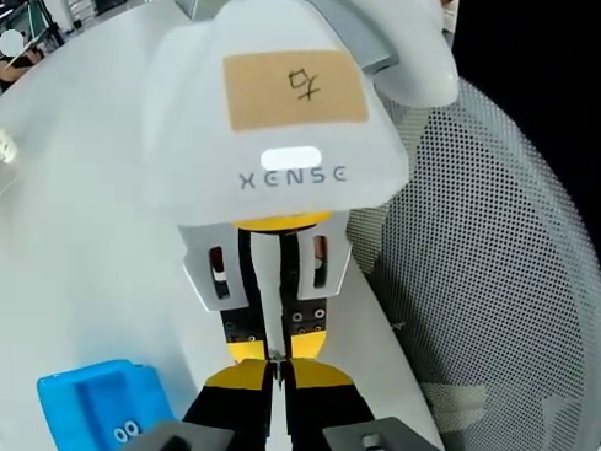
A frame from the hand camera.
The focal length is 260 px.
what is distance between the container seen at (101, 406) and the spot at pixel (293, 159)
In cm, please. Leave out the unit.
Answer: 27.1
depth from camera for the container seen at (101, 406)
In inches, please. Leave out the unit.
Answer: 5.5
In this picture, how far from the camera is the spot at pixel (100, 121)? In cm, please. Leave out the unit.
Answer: 30.6
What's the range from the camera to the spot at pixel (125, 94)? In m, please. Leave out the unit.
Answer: 0.338
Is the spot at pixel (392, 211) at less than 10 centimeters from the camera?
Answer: No
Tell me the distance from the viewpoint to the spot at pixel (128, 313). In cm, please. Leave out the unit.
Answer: 18.8
